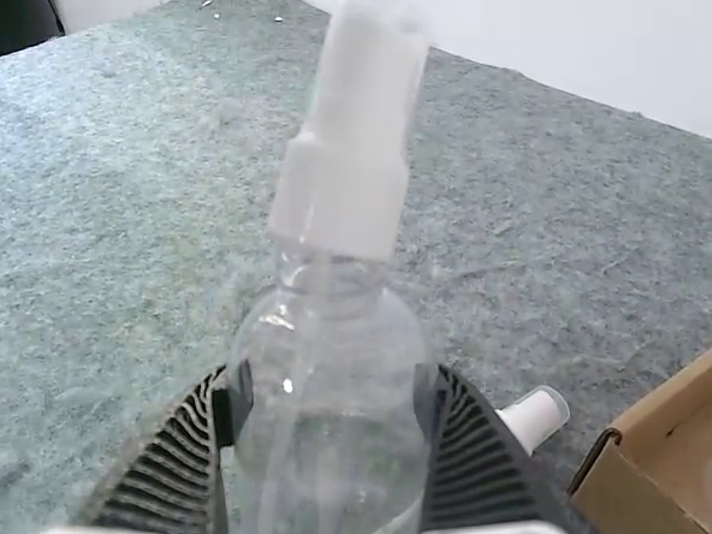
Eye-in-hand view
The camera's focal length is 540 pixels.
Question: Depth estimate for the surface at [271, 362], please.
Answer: 12.3 cm

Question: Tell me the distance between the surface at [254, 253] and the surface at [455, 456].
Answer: 26.5 cm

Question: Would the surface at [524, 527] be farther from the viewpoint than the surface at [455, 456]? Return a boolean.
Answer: false

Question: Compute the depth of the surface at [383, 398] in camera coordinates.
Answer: 12.8 cm

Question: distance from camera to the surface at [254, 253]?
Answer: 34.6 cm

